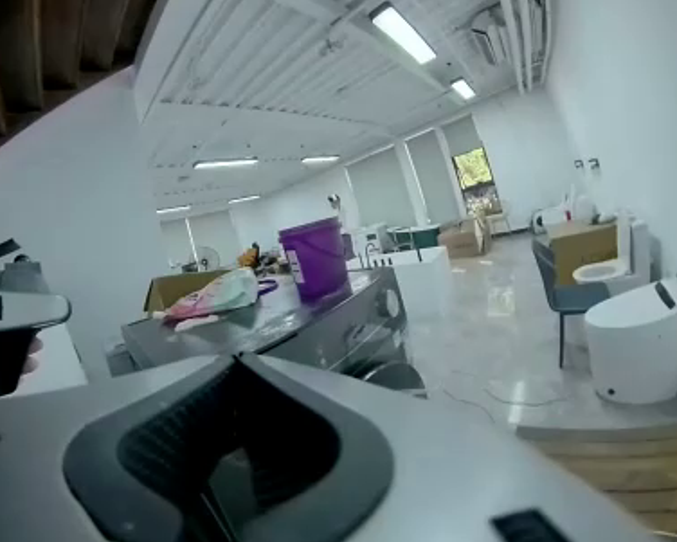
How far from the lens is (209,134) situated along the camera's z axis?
115.35 inches

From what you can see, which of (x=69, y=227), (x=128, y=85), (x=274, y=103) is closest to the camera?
(x=69, y=227)

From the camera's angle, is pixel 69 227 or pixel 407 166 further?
pixel 407 166

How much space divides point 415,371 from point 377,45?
2578mm

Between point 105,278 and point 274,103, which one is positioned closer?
point 105,278

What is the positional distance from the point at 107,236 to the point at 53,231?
13.09 inches

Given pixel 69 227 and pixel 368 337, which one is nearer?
pixel 368 337

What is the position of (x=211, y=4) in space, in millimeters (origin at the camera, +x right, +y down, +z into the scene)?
(-570, -1444, 936)

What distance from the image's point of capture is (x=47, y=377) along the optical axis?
0.26 metres

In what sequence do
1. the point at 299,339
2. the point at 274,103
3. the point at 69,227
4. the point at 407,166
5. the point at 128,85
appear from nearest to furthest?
the point at 299,339, the point at 69,227, the point at 128,85, the point at 274,103, the point at 407,166

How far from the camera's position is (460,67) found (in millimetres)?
3212

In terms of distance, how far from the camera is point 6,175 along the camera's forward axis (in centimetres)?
68.6

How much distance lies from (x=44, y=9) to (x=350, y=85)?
3.29 metres

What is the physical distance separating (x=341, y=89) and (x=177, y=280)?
126.94 inches

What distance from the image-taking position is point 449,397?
1793 mm

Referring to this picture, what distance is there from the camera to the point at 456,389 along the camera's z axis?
72.01 inches

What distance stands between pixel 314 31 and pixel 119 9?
5.383 feet

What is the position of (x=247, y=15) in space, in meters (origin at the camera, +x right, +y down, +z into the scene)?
(-0.506, -1.816, 1.357)

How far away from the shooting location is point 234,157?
3698mm

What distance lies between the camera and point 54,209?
95.4 cm

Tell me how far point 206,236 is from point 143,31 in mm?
3358

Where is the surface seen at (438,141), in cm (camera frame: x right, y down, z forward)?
(189.2, -220.5, 468.4)

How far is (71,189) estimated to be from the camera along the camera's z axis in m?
1.02
